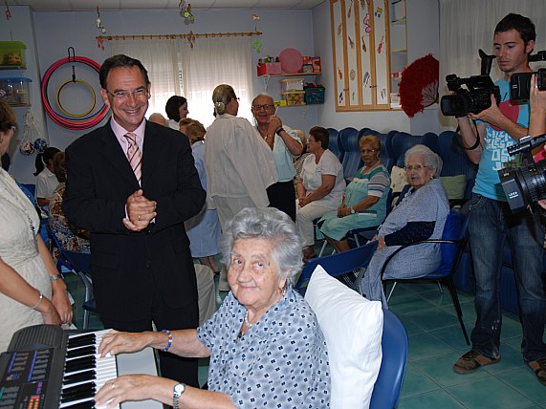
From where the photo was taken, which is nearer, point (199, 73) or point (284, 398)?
point (284, 398)

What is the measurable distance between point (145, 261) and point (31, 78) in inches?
232

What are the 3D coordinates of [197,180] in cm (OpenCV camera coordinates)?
(-30, -10, 211)

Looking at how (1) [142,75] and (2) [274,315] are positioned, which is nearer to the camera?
(2) [274,315]

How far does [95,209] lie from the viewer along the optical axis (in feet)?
6.10

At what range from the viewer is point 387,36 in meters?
5.80

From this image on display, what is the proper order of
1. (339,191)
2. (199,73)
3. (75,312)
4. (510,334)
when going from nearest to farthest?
(510,334) < (75,312) < (339,191) < (199,73)

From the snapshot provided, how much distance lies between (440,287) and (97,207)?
2.87m

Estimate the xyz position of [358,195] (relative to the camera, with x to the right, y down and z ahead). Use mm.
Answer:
(689, -73, 4274)

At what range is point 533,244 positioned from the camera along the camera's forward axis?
2.52 metres

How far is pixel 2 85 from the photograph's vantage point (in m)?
6.59

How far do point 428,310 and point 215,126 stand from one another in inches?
77.4

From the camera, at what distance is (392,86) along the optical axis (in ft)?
19.3

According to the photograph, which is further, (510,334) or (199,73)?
(199,73)

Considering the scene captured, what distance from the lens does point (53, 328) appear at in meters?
1.60

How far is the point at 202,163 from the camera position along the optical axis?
4.03m

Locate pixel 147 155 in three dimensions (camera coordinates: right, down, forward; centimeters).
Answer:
(-47, -19, 198)

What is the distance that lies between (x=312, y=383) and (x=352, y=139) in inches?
206

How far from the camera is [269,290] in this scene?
147 centimetres

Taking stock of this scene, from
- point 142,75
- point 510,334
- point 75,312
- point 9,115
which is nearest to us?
point 142,75

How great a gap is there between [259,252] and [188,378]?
3.07ft

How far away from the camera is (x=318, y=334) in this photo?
1425mm

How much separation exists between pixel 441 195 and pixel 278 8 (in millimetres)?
5659
